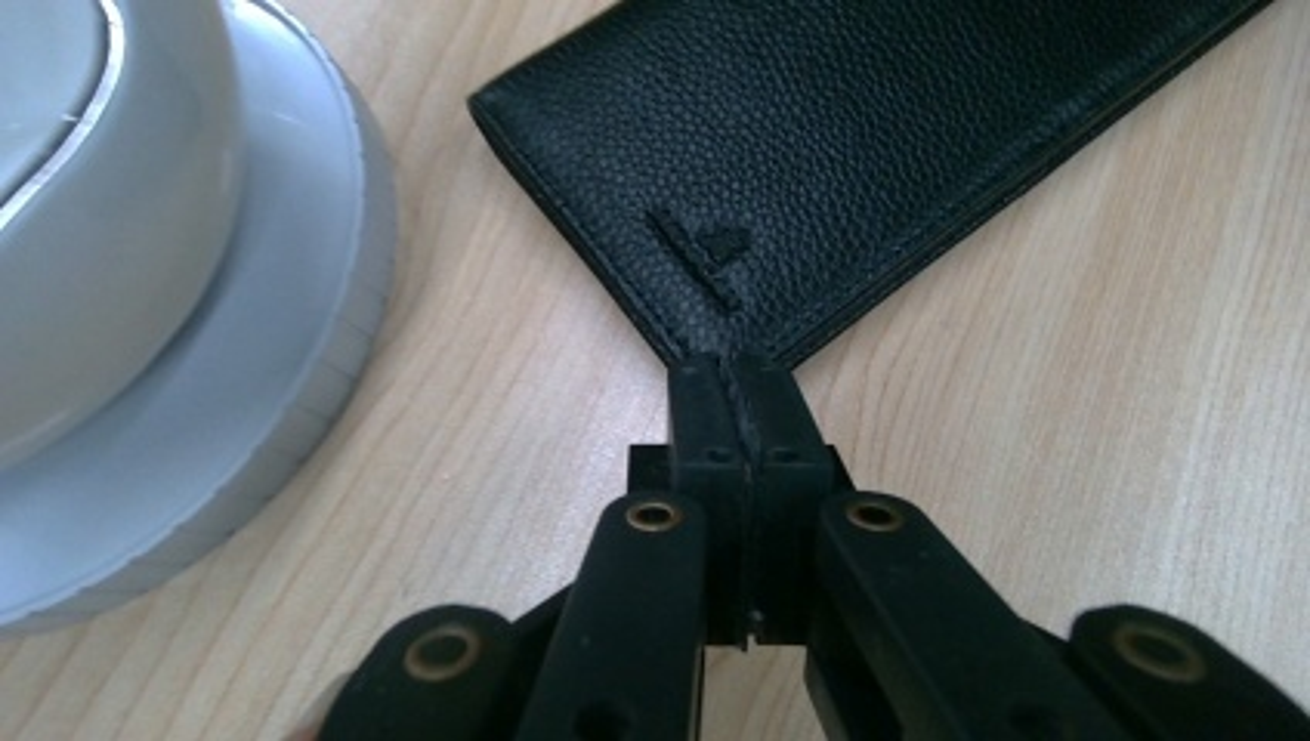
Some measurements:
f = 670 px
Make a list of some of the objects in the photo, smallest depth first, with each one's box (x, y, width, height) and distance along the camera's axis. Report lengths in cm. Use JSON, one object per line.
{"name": "white cup", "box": [0, 0, 244, 469], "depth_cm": 9.2}
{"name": "white saucer", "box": [0, 0, 395, 633], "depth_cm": 13.3}

